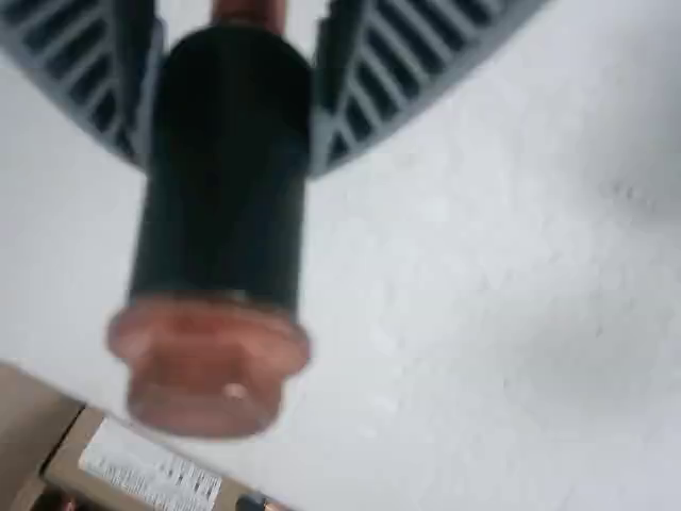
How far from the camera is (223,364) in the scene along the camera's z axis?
3.51 inches

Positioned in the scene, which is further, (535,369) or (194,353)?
(535,369)

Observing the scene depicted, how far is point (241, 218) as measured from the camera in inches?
3.82

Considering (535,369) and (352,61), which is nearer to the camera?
(352,61)

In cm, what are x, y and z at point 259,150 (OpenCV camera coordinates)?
(-2.0, -2.3, 10.4)

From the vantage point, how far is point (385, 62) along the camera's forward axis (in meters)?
0.096

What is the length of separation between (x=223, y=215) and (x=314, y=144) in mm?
35

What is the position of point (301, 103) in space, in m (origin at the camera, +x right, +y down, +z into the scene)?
(-0.012, -0.037, 0.116)

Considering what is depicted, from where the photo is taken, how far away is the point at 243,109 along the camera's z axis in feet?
0.347

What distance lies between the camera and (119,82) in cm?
10.3

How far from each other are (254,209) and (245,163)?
0.010 m

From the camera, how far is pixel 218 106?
105mm

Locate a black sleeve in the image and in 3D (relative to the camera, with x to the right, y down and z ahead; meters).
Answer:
(223, 170), at (-0.026, -0.018, 0.099)

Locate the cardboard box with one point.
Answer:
(63, 470)

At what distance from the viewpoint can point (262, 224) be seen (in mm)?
99

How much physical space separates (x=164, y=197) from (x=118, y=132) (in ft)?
0.087

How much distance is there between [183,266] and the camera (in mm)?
91
